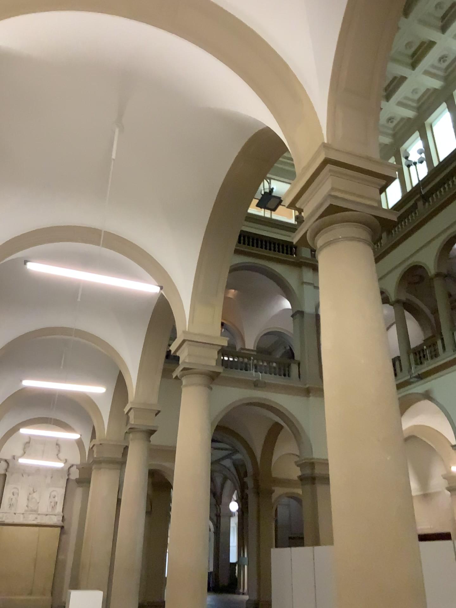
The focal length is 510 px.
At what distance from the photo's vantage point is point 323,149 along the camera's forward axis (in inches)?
176

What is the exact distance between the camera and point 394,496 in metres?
3.22

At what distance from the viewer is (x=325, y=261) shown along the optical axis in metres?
4.19

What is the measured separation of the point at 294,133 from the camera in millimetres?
4586

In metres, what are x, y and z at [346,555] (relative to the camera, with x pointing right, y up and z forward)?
(0.72, -1.56, 3.12)

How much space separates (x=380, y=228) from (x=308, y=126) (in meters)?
1.13

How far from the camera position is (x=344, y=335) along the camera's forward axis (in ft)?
12.3

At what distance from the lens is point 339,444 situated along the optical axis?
3436mm

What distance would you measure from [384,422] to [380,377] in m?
0.33

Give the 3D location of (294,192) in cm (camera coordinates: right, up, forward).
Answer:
(59, 99, 456)

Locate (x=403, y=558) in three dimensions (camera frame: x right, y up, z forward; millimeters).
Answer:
(1044, -1527, 3041)

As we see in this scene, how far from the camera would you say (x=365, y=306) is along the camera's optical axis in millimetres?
3869

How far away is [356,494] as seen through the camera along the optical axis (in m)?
3.26

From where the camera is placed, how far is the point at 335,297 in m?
3.96
